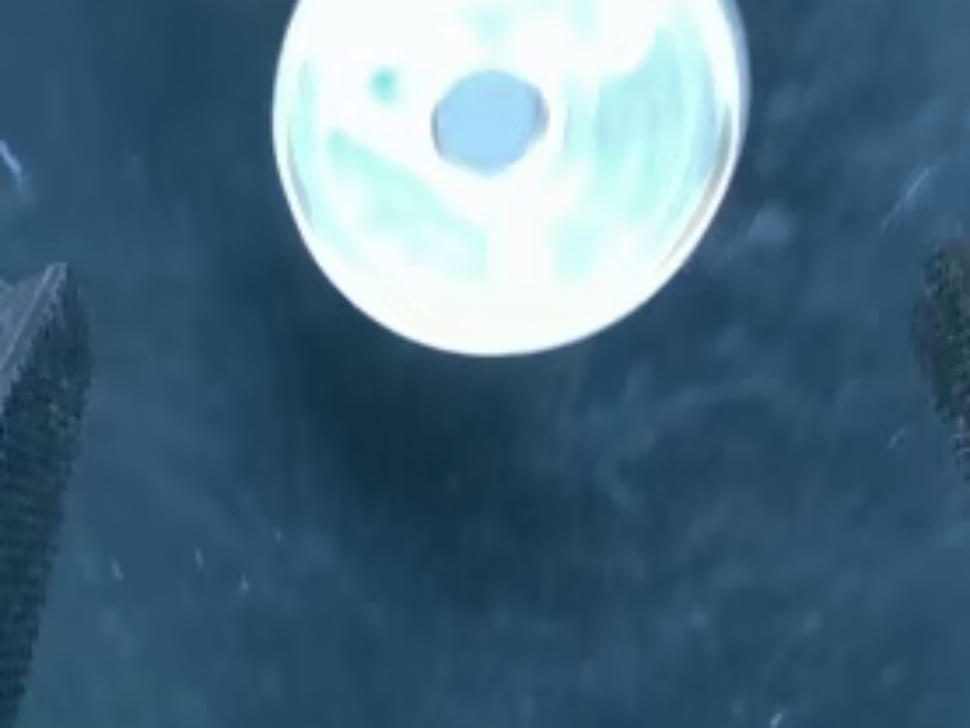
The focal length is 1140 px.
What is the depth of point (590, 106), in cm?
15.9
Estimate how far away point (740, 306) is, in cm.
21.4
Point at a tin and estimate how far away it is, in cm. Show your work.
Pixel: (509, 103)
Opposite edges: (274, 106), (744, 106)
Apparent span = 744 - 274 = 470 px
Physical span ≈ 6.6 cm
Distance = focal length * physical span / apparent span = 1140 * 6.6 / 470 = 16.0 cm
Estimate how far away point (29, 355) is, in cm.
10.9
